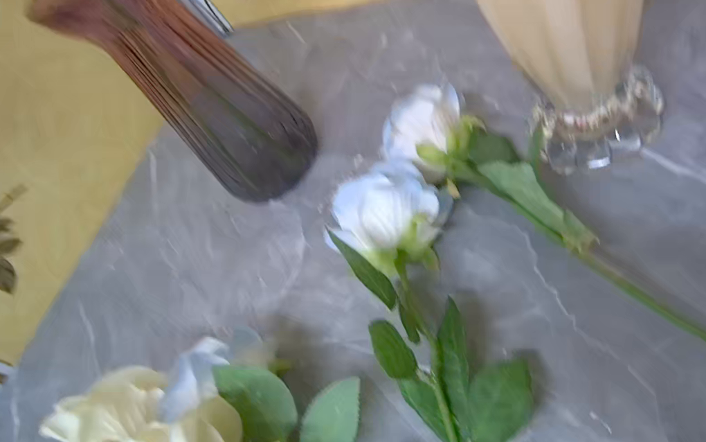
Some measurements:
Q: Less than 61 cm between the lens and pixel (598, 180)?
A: Yes.
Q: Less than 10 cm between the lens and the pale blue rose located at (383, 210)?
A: No.
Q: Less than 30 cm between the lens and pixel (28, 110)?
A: No.
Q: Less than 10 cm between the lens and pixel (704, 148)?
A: No.
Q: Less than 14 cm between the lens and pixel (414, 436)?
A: No.
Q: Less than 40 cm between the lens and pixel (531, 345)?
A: Yes.
